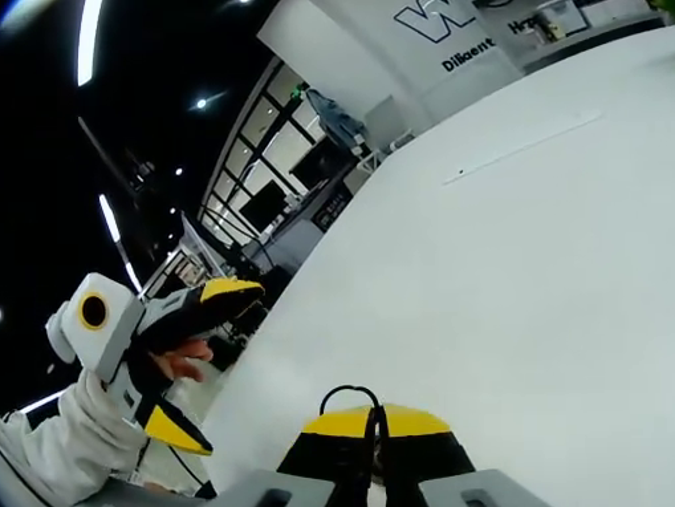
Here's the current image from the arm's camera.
From the viewpoint of this photo, pixel (310, 333) is 0.40 meters away.
The estimated depth of pixel (440, 104) from the camera is 0.96 meters.
Looking at pixel (365, 33) and pixel (329, 163), the one further back is pixel (329, 163).
In the real scene, pixel (310, 333) and pixel (365, 33) are separated by 2.56 meters, point to point.
